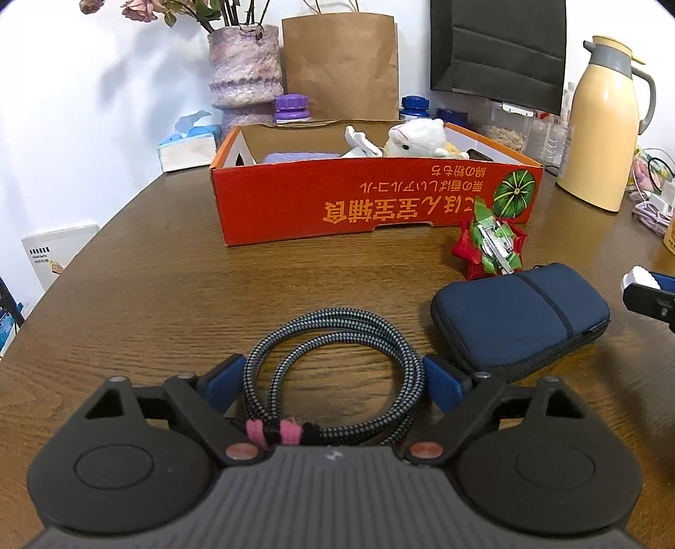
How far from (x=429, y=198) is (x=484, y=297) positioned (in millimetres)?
129

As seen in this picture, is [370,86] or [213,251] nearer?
[213,251]

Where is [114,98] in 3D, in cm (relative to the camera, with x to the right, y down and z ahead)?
(-50.8, -42.0, 49.6)

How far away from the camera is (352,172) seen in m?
0.237

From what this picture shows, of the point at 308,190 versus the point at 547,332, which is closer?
the point at 547,332

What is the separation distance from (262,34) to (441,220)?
1.337 ft

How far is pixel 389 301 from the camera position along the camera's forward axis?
20.6 centimetres

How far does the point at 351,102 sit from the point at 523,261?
411 millimetres

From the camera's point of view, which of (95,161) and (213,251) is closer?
(213,251)

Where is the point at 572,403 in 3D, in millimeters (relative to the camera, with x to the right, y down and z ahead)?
(71, 36, 69)

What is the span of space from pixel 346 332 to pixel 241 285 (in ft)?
0.298

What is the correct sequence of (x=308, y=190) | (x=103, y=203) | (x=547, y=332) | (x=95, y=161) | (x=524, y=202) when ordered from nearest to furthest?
(x=547, y=332) → (x=308, y=190) → (x=524, y=202) → (x=95, y=161) → (x=103, y=203)

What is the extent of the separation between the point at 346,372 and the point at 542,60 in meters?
0.651

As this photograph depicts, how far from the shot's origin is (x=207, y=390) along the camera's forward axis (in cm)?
10.6

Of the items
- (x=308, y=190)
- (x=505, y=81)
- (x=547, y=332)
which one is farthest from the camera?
(x=505, y=81)

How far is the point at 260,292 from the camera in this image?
214 millimetres

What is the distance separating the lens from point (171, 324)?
188 mm

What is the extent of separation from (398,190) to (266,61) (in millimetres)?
371

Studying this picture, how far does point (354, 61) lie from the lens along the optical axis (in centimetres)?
45.1

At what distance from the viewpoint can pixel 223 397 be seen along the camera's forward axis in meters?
0.118

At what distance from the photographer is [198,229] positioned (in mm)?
293

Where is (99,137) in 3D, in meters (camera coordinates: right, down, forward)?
(-0.573, -0.352, 0.545)

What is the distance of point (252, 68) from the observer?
41.1 cm
